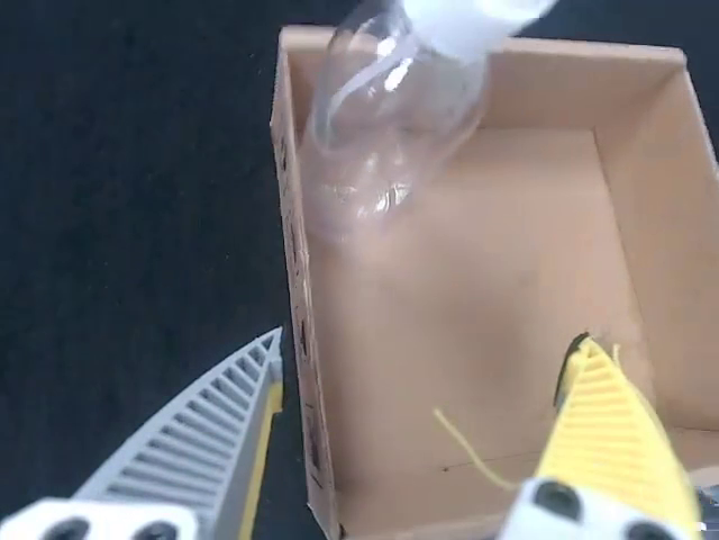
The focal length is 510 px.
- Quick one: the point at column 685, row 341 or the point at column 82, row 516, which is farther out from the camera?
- That would be the point at column 685, row 341.
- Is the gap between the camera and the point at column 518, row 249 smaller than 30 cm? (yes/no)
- yes
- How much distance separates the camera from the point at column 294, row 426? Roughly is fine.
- Approximately 18 cm.
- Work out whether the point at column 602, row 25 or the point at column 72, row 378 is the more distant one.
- The point at column 602, row 25, by depth.
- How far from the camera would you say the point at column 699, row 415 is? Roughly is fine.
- I'd say 20 cm.
